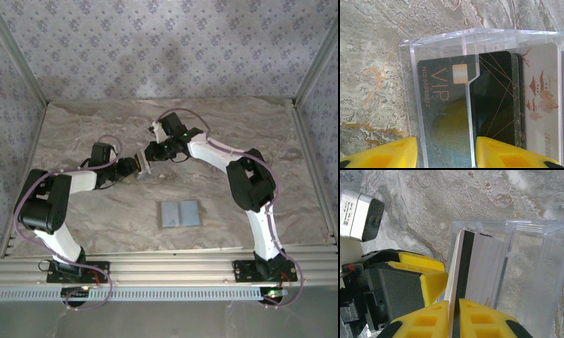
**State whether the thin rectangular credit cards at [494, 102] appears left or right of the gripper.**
right

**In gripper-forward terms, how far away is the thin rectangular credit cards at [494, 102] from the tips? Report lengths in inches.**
0.4 inches

